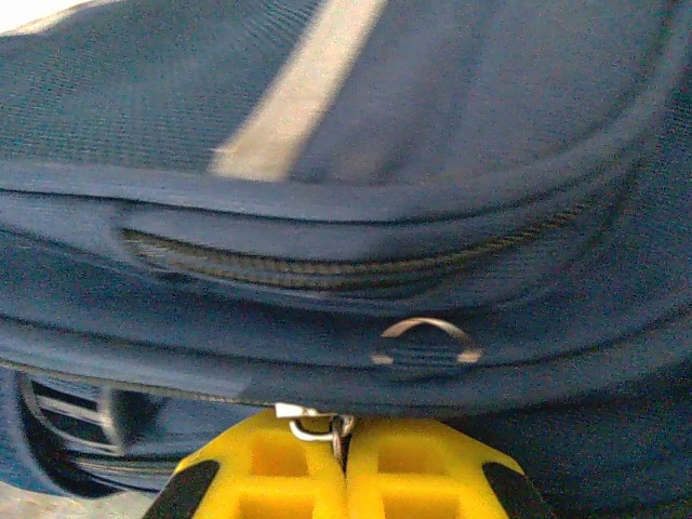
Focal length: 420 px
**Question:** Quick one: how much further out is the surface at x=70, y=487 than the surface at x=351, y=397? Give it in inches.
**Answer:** 2.0 in

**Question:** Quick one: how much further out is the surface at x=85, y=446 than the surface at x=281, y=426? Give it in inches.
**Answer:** 1.8 in

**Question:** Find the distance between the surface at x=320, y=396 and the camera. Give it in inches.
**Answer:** 3.1 in

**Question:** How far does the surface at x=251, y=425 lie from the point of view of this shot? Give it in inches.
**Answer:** 2.9 in

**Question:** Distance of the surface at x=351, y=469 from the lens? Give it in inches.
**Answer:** 2.4 in

